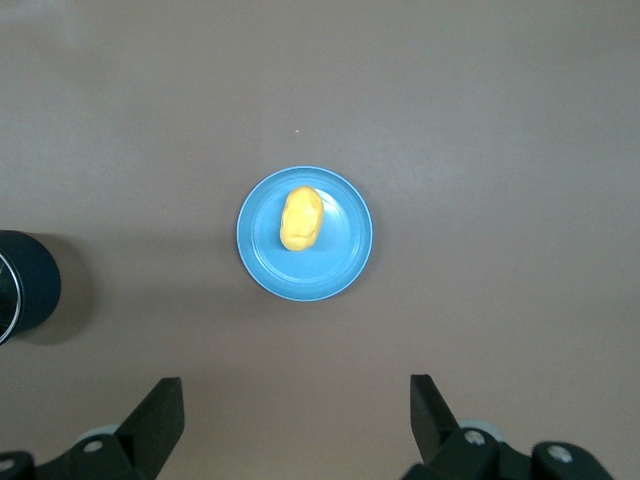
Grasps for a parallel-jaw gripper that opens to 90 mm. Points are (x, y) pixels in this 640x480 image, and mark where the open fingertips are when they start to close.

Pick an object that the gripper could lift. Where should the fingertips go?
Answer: [[276, 211], [328, 224]]

